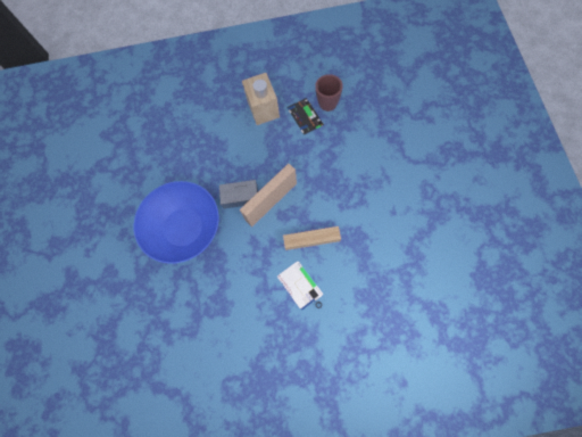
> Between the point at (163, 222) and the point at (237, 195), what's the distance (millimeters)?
approx. 173 mm
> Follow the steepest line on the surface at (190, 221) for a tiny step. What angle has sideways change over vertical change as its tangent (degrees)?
approx. 90°
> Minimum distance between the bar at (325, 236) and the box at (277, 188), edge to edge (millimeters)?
approx. 67 mm
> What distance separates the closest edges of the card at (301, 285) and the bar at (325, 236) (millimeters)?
approx. 28 mm
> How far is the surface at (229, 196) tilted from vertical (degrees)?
approx. 89°
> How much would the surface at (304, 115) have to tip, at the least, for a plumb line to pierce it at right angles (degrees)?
approx. 0°
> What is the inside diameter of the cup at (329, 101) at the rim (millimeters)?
approx. 52 mm
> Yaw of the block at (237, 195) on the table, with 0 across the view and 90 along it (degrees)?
approx. 7°
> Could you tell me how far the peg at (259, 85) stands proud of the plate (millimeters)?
approx. 27 mm
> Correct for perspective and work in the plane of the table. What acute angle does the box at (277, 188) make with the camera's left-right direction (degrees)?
approx. 45°
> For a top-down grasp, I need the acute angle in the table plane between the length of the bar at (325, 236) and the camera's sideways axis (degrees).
approx. 9°
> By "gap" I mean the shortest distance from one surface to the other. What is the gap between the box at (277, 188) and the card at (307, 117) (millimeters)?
approx. 114 mm
